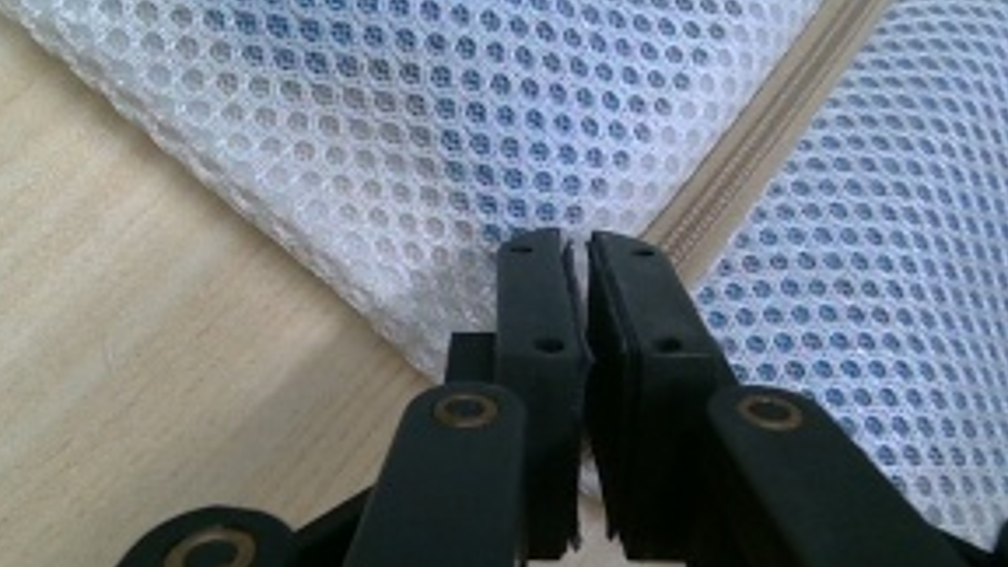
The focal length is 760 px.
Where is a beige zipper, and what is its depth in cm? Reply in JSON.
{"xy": [719, 194], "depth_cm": 12.2}
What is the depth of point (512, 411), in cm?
6.8
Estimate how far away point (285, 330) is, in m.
0.103
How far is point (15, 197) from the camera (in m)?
0.096
